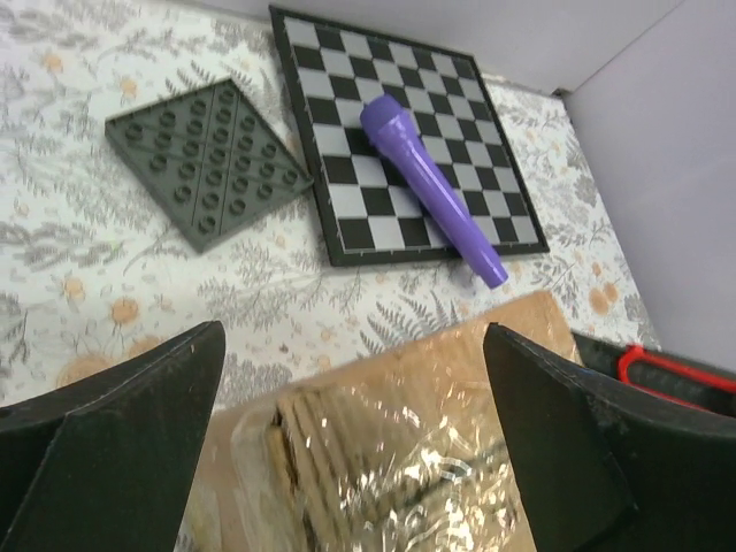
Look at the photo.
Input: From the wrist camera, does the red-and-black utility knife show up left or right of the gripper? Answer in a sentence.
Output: It's right for the red-and-black utility knife.
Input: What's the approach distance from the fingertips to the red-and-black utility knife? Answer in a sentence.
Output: I'd say 2.4 centimetres.
